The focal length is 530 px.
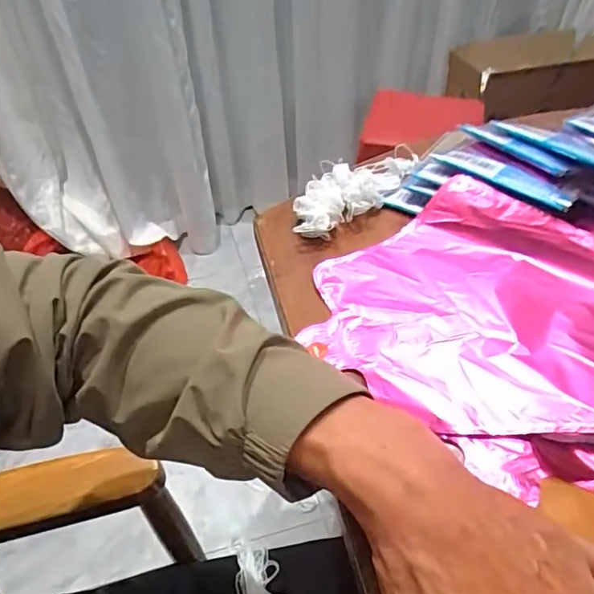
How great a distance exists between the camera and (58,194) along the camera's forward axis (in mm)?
1478

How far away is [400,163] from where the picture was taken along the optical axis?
1.662 feet

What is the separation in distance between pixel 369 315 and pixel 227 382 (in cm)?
15.5

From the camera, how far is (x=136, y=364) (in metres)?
0.289

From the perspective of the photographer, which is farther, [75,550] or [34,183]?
[34,183]

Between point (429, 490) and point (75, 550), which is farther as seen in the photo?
point (75, 550)

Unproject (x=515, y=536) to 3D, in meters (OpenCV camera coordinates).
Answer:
(0.099, 0.108, 0.228)

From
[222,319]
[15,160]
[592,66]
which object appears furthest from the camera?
[592,66]

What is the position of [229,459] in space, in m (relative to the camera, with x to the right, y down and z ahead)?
(-0.035, 0.084, 0.268)

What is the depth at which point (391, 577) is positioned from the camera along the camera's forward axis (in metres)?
0.223

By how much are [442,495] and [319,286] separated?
0.208 meters

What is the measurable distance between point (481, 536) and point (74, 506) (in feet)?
1.200

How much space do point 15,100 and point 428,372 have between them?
125.5 cm

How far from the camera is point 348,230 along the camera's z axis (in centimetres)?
45.4

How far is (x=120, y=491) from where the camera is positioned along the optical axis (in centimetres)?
45.6

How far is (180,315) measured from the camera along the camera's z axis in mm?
300

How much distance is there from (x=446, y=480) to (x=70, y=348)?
212 mm

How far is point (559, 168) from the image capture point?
44.5cm

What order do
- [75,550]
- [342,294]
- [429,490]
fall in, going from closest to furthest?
[429,490] < [342,294] < [75,550]

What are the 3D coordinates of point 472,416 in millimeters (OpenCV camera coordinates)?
(110, 75, 323)

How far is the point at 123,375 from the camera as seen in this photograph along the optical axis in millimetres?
290

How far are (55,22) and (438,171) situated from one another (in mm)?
1108

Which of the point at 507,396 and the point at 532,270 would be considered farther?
the point at 532,270
